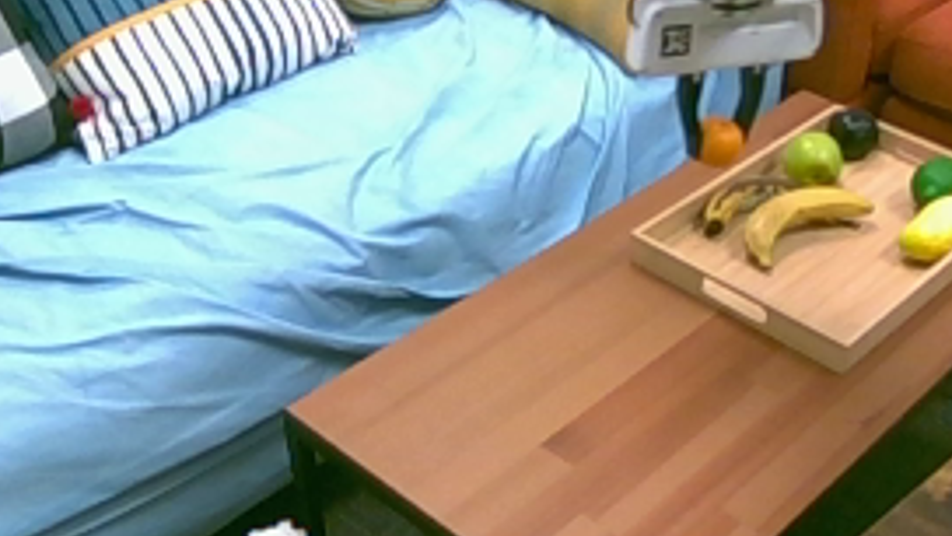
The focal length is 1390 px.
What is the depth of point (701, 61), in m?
1.341
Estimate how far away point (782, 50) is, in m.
1.369
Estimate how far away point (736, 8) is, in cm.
131.4
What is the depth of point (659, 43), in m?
1.316
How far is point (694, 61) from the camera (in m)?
1.338
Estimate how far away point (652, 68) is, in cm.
132.5
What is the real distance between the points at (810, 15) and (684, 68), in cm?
13.8
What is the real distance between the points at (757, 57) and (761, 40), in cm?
1.8
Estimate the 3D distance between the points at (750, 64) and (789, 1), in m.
0.074
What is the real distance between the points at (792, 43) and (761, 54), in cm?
3.5
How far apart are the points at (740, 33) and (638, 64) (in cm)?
10.7
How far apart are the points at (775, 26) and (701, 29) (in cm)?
7.9
